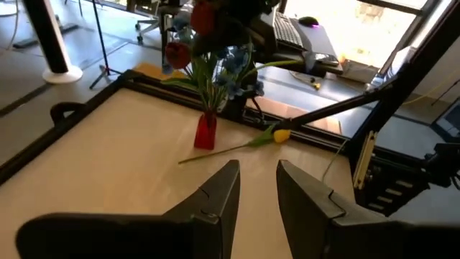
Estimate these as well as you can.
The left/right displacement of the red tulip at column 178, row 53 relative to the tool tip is 90 millimeters left.
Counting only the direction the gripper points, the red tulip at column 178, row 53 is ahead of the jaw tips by 265 millimeters.
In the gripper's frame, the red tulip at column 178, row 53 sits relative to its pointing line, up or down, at 47 millimeters up.
